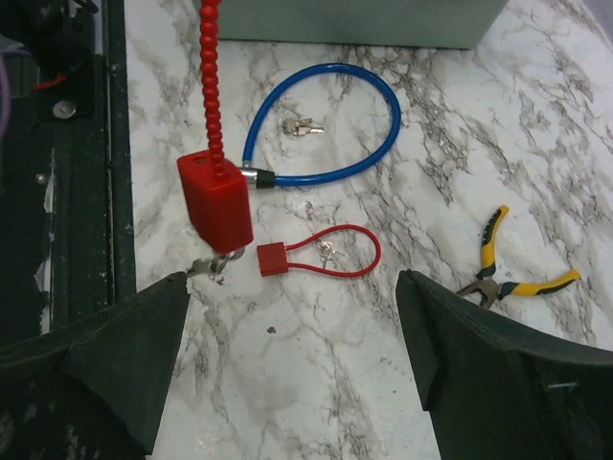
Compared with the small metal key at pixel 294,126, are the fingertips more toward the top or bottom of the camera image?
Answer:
Bottom.
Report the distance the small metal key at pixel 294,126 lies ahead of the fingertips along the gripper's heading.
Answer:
0.341 meters.
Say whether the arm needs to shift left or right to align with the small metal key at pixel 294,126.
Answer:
Left.
